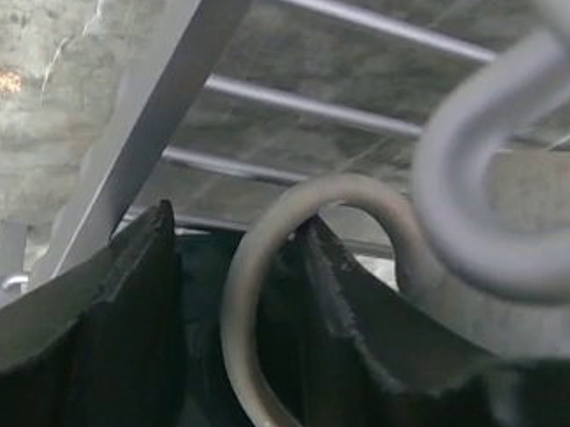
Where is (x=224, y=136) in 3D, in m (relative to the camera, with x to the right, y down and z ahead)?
(-0.019, -0.024, 0.209)

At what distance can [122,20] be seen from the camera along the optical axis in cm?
16.5

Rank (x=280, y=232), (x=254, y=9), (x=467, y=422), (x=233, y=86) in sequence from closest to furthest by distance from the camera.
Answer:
(x=467, y=422), (x=280, y=232), (x=254, y=9), (x=233, y=86)

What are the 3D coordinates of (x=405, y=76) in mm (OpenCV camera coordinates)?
(34, -39, 194)

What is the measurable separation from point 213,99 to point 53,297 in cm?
11.1

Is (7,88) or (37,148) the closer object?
(7,88)

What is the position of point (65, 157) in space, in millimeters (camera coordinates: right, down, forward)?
(-67, -17, 209)

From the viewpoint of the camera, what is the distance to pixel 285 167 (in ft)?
0.744

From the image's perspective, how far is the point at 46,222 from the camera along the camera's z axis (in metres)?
0.239

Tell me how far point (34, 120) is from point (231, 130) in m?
0.057

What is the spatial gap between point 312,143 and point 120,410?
0.456 feet

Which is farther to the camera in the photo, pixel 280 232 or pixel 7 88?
pixel 7 88

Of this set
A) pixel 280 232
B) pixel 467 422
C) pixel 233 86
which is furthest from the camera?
pixel 233 86

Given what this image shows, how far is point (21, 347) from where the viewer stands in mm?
73

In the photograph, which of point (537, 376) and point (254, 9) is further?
point (254, 9)

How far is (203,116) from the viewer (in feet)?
0.657

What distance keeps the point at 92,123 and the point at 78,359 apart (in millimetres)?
138

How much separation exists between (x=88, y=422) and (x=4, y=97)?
13.5cm

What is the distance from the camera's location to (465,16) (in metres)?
0.177

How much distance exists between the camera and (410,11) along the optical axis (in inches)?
6.81

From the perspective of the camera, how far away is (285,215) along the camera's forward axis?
0.453 feet

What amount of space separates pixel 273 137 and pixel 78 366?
0.150 m

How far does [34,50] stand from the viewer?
0.170 metres
